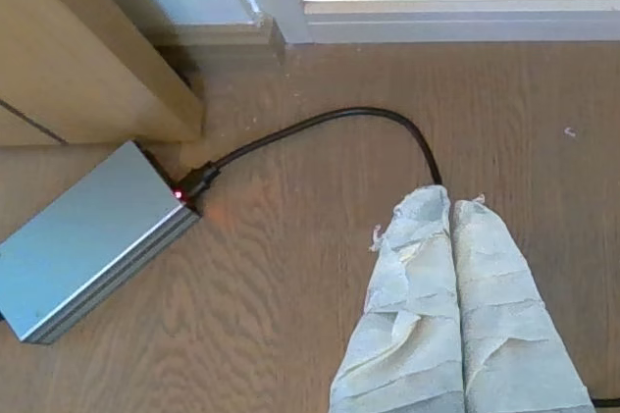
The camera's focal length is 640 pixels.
**Question:** Across, is the grey power box at (53,271) bigger than 0.08 metres?
A: Yes B: No
**Answer:** A

**Question:** I'd like the distance from the camera to the grey power box at (53,271).
A: 0.178 metres B: 0.092 metres C: 0.345 metres D: 0.669 metres
**Answer:** D

**Question:** How long is the grey power box at (53,271) in reality?
A: 0.217 metres B: 0.468 metres
**Answer:** A

